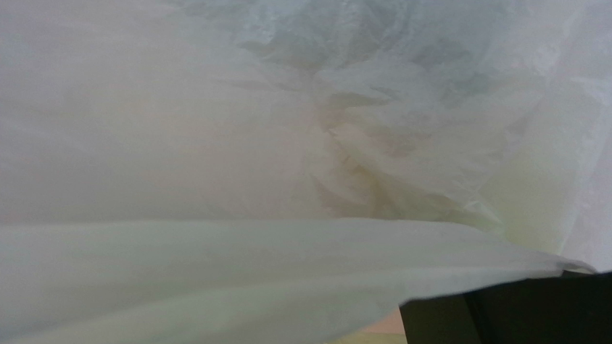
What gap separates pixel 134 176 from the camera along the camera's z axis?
0.553ft

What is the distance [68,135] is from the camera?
0.531ft

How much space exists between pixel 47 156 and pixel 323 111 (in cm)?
14.7

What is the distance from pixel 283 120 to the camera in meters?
0.176

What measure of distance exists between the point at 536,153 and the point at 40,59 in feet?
0.896

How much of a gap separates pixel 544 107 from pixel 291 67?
0.491ft

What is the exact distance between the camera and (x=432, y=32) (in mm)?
171

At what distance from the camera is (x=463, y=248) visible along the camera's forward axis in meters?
0.088

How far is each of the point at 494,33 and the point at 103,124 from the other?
0.221m

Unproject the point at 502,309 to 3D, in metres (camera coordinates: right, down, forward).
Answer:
(0.037, 0.026, 0.059)

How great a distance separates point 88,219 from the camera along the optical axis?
0.164 meters

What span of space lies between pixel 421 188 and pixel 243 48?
0.398ft

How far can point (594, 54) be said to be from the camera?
180mm

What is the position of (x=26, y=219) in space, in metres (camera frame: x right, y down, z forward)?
(-0.142, 0.024, 0.155)

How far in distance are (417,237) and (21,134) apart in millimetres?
193

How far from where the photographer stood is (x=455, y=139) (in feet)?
0.573

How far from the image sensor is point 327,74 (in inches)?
6.74

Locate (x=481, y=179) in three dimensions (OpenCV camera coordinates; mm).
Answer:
(97, 4, 173)
